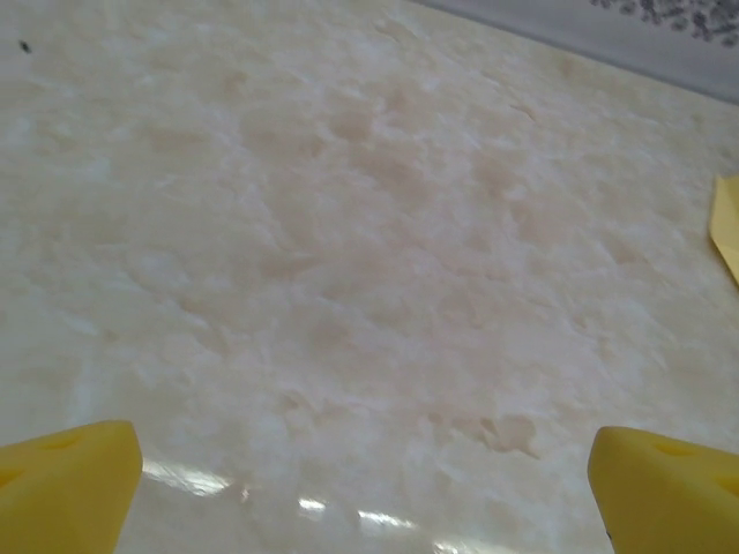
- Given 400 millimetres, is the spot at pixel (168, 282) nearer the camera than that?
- Yep.
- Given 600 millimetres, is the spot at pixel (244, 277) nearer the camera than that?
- Yep.
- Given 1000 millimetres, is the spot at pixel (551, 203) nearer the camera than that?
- Yep.
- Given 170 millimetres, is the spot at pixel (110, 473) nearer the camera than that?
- Yep.
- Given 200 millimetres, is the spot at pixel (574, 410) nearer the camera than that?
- Nope.
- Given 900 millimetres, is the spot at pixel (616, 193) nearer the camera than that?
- Yep.
